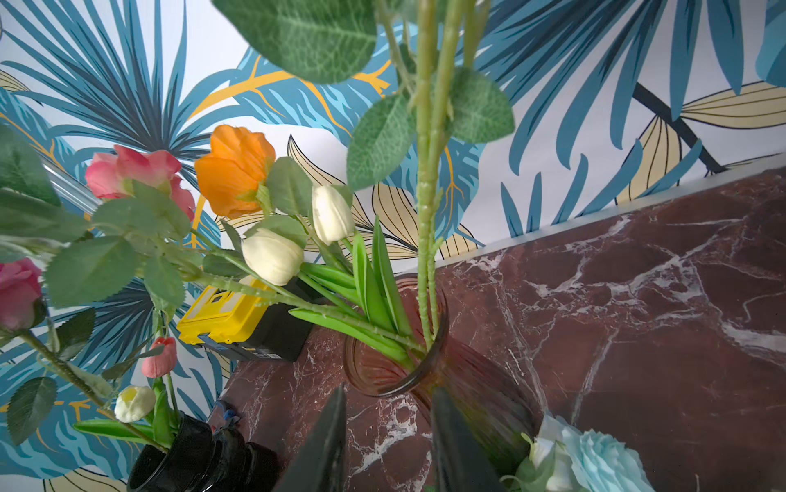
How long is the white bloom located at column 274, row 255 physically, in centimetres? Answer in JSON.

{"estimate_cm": 4.6}

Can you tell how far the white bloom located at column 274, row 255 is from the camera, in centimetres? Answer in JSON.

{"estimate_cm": 21.1}

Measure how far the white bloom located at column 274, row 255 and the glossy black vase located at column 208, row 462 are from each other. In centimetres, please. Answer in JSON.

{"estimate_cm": 39.0}

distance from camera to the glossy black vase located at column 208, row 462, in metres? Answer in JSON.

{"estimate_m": 0.403}

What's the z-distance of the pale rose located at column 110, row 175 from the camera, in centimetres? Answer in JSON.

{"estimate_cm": 24.2}

